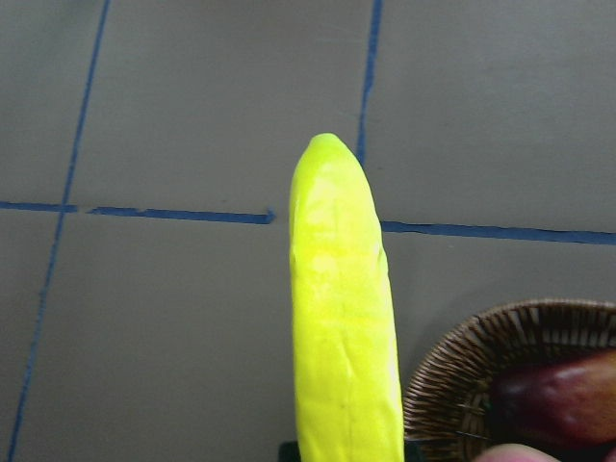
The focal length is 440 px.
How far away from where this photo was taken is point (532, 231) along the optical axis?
375 millimetres

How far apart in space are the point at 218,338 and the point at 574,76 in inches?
16.39

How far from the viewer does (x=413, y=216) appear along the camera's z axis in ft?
1.360

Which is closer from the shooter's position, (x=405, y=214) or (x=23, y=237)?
(x=405, y=214)

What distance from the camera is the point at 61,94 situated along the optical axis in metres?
0.631

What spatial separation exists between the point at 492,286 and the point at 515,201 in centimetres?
7.6

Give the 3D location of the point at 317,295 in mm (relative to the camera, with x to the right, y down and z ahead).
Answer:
(2, 20, 137)

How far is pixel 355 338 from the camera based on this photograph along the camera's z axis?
0.133m

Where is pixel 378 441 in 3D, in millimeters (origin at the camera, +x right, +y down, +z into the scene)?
(20, 60, 126)

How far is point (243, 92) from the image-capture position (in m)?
0.514

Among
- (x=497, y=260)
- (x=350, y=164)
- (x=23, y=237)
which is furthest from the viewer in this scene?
(x=23, y=237)

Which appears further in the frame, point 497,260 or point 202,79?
point 202,79

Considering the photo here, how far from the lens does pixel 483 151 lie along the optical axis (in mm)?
403

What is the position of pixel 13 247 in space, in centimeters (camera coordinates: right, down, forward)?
(-40.3, 2.5, 60.5)

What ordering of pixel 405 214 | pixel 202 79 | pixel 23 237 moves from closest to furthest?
pixel 405 214 → pixel 202 79 → pixel 23 237

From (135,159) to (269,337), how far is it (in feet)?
0.943

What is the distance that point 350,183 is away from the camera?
0.490 feet

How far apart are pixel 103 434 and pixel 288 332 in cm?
25.0

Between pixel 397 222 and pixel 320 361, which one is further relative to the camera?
pixel 397 222

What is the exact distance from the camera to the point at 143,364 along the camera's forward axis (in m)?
0.492

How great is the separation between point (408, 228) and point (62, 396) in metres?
0.447

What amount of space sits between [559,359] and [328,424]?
0.246m

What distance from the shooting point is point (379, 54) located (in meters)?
0.460
